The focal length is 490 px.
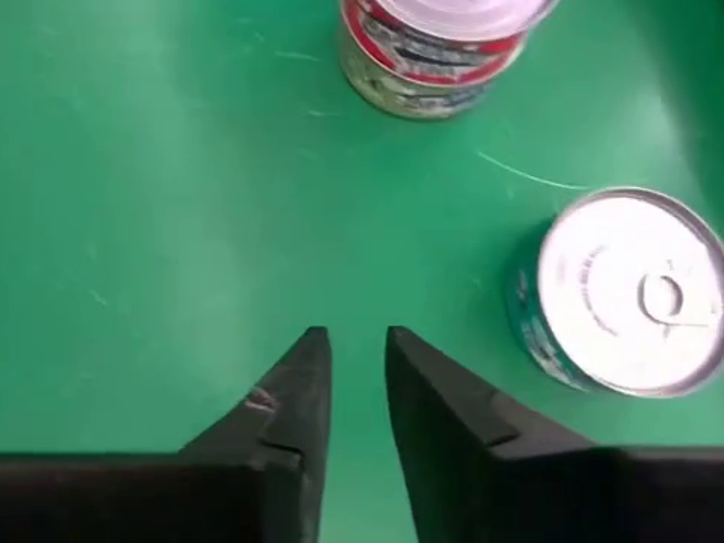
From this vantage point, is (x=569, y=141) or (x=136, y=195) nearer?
(x=136, y=195)

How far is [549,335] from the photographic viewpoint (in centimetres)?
19.9

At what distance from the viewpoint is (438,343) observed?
22.0 centimetres

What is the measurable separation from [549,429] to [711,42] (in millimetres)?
301

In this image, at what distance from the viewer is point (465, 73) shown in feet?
0.665

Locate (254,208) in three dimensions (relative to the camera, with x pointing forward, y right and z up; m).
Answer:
(0.219, -0.049, 0.028)

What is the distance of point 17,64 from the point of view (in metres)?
0.216

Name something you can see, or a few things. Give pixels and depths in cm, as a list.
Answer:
- bluish tin (625, 294): 20.4 cm

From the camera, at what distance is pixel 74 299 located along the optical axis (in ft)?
0.654

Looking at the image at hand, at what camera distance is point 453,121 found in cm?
24.4

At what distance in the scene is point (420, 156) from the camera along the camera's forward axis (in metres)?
0.237

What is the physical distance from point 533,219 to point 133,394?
0.195m

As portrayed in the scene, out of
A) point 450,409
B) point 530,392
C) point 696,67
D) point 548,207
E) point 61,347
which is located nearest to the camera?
point 450,409

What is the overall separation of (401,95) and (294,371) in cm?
17.2

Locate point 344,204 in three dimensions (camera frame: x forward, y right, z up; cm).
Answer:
(22.6, -0.8, 3.1)

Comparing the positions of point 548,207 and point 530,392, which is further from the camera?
point 548,207

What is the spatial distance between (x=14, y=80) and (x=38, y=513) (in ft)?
0.825

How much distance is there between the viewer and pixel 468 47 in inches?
7.30
